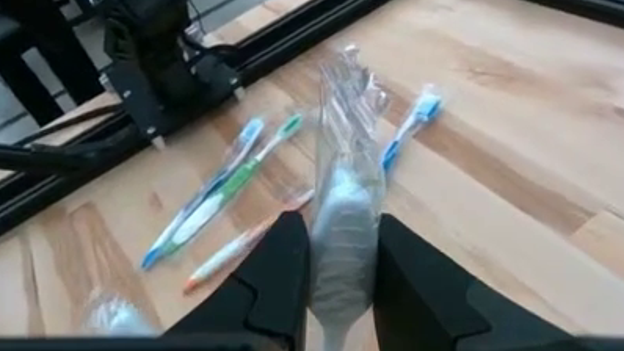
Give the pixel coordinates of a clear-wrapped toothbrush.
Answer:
(341, 162)

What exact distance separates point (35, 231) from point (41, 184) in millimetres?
52

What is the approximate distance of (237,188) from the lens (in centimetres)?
47.3

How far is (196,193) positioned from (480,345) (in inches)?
17.48

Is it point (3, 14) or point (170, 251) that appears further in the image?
point (3, 14)

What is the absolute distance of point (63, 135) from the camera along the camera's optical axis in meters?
0.629

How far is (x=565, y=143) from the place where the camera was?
1.332 ft

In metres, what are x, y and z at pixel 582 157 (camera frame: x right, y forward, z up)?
(0.204, 0.392, 0.014)

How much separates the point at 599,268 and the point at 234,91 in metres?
0.393

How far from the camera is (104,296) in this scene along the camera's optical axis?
42.7 cm

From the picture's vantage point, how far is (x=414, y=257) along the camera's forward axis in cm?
8.4

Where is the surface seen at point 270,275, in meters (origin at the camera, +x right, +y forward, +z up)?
(-0.006, 0.076, -0.015)

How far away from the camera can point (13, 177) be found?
56.6cm

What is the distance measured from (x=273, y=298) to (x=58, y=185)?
1.762 feet

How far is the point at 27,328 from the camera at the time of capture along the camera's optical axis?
0.426m

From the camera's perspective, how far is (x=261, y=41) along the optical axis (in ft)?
2.072

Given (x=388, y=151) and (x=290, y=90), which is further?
(x=290, y=90)

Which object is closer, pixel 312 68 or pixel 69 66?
pixel 312 68
